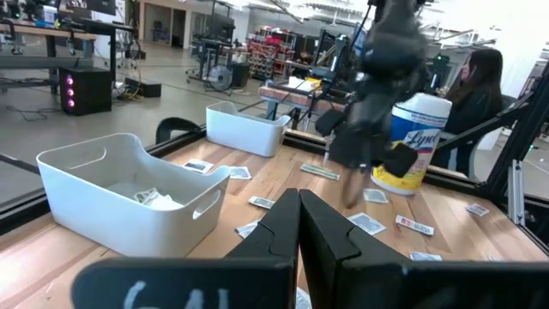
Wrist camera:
Give the lateral move that would center the gripper on the white bin at pixel (96, 171). (in metres) Leave out the unit. Use signs: + is right.
Answer: -0.265
How deep is the white bin at pixel (96, 171) relative to the fingertips, in the gripper's pointing direction, in metres? Leave out the unit.
Answer: 0.262
